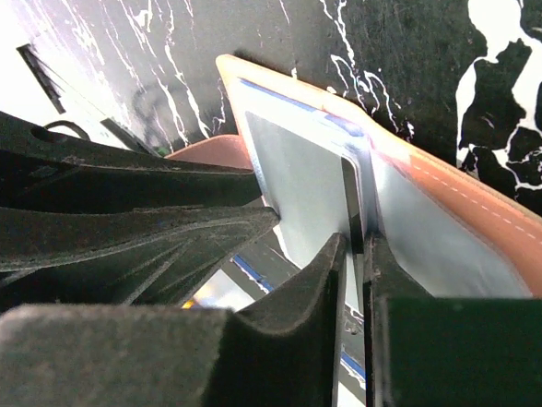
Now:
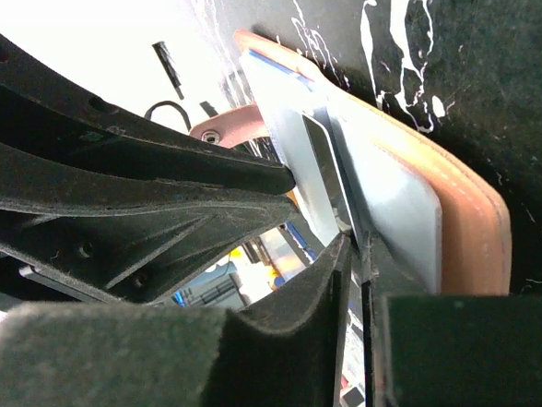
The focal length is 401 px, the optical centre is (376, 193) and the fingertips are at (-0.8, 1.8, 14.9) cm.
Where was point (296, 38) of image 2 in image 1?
[330, 76]
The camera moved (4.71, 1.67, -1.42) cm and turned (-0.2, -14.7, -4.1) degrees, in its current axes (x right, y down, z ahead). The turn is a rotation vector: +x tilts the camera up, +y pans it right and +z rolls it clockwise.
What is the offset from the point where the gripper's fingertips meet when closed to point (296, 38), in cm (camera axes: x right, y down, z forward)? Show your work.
Match in image 1: (330, 76)
Lens distortion: small
With the camera's turn undone = (330, 76) rotated by (0.2, 14.7, 4.1) degrees = (442, 74)
Disparity in x = 442 - 296 = 146 px
Pixels from centre = 442 - 376 = 66 px
Depth = (focal length * move right - pixels from centre * move ahead) / disparity = (401 * 4.71 - 66 * (-1.42)) / 146 = (1888.71 - (-93.72)) / 146 = 1982.43 / 146 = 13.6 cm
Right of the camera = (x - centre x) * depth / focal length = (296 - 376) * 13.6 / 401 = -2.7 cm
Down from the camera = (y - centre y) * depth / focal length = (38 - 193) * 13.6 / 401 = -5.3 cm
Offset = (right, down, depth) - fingertips = (-2.7, -5.3, 13.6) - (-0.8, 1.8, 14.9) = (-1.9, -7.1, -1.3) cm
Between the fingers? no
